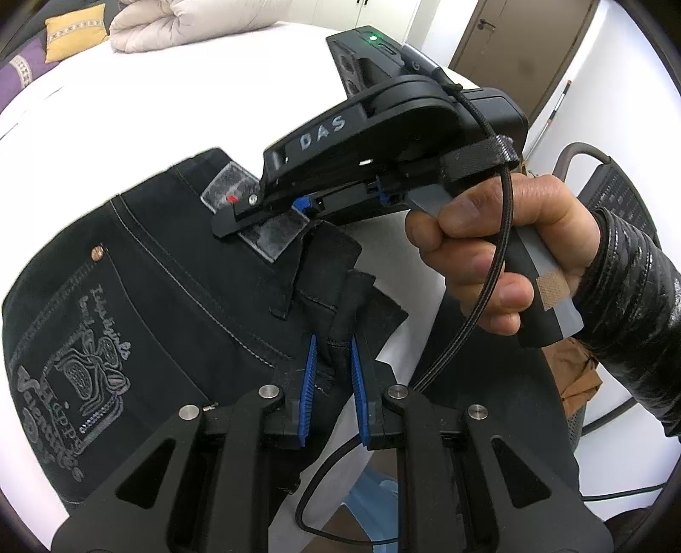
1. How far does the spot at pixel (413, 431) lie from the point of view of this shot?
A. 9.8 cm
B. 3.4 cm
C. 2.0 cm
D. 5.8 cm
D. 5.8 cm
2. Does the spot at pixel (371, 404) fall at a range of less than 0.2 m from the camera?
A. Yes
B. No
A. Yes
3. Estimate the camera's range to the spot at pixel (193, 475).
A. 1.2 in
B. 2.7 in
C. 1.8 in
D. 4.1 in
C. 1.8 in
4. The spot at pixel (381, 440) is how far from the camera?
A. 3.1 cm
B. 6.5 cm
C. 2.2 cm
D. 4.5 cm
B. 6.5 cm
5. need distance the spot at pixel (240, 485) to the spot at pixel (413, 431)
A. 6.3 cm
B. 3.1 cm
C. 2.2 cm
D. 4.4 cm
D. 4.4 cm
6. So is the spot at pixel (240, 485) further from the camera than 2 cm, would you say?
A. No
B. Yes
B. Yes
